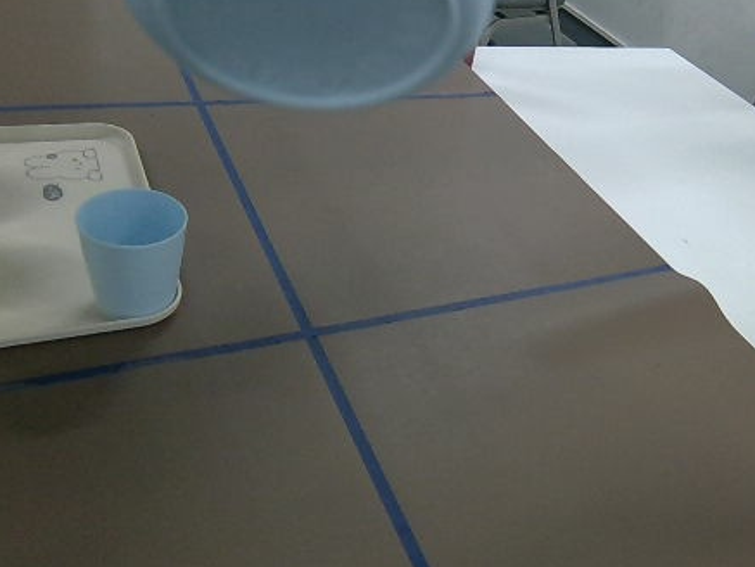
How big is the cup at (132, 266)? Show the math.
Physical size ≈ 9.9 cm
Opposite edges: (132, 189), (132, 317)
Size in the image = 317 − 189 = 128 px
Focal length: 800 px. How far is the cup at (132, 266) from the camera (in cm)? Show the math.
Depth = focal length × physical size ÷ size in the image = 800 × 9.9 ÷ 128 = 61.9 cm
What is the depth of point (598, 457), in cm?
61.5
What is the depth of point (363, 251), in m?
0.763
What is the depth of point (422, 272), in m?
0.755
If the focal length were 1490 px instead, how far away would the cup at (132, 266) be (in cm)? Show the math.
Depth = focal length × physical size ÷ size in the image = 1490 × 9.9 ÷ 128 = 115.2 cm
